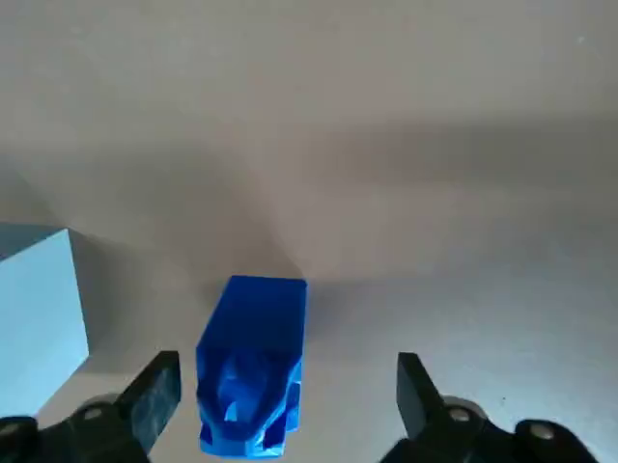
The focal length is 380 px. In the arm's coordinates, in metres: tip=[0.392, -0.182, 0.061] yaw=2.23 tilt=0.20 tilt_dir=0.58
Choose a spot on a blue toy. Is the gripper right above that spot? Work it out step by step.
Blue toy: pixel (251, 366)
Where the gripper would land: (290, 358)
Error right in the image ≈ -0.016 m
Error up in the image ≈ -0.001 m
Image right, in the arm's axes = (cos(yaw), sin(yaw)) = (cos(2.23), sin(2.23)) = (-0.612, 0.790)
Image up, in the arm's axes = (-sin(yaw), cos(yaw)) = (-0.790, -0.612)
Move = error right · image right + error up · image up = -0.016 · (-0.612, 0.790) + (-0.001) · (-0.790, -0.612) = (0.011, -0.012) m
Target = tip + move = (0.392, -0.182) + (0.011, -0.012) = (0.403, -0.194) m
Distance to move = √(0.011² + (-0.012)²) = 0.016 m
Lined up (within 0.02 m)? 0.016 < 0.02, so yes
